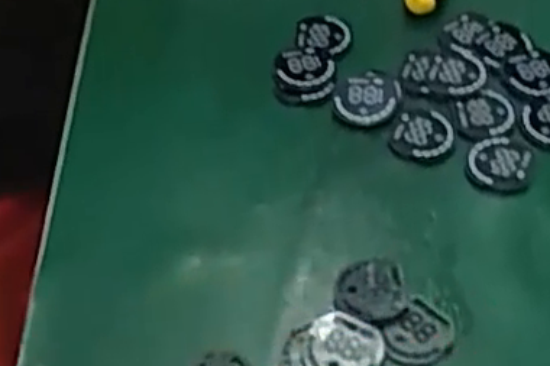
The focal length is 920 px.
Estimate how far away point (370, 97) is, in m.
0.445
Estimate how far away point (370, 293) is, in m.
0.381
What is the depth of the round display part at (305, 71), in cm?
45.9
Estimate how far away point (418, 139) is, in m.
0.430
